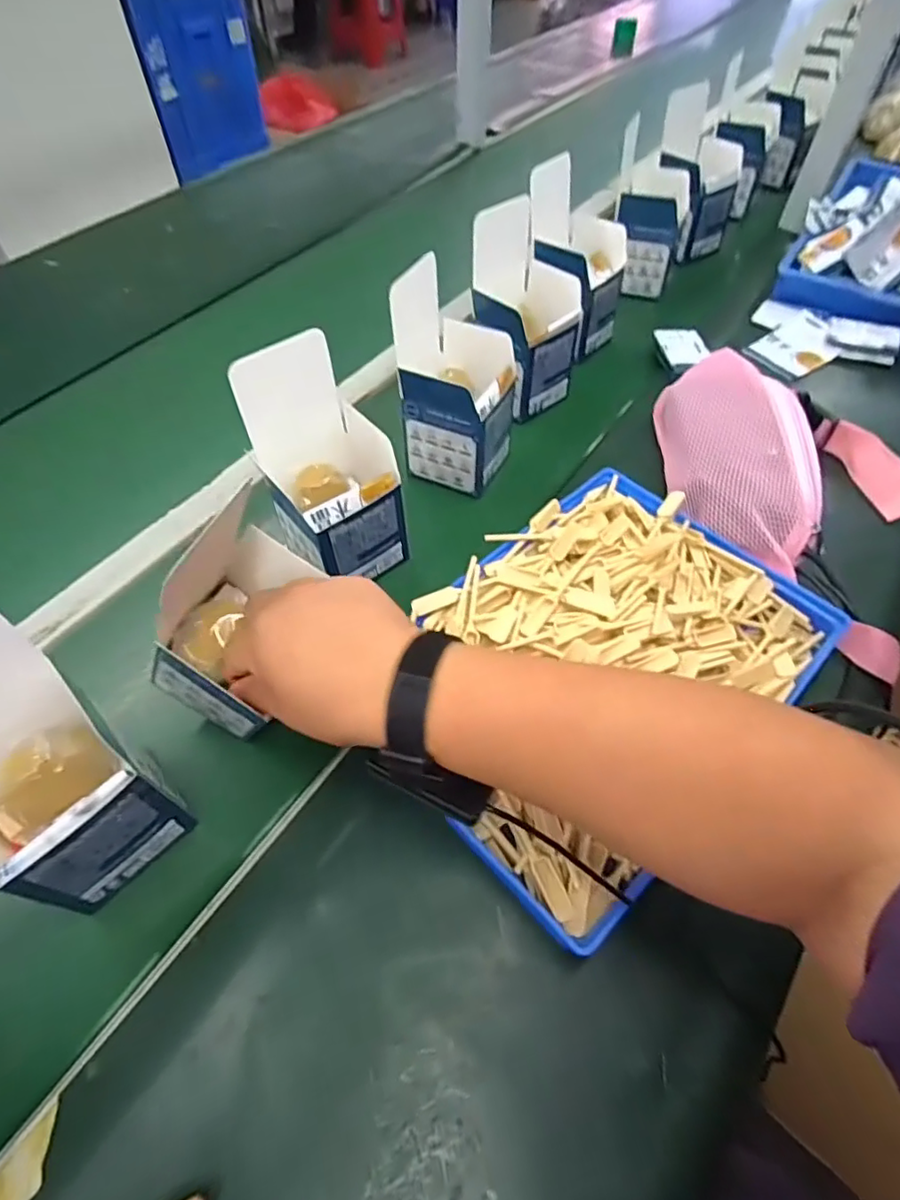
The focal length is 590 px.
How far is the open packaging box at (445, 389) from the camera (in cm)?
53.8
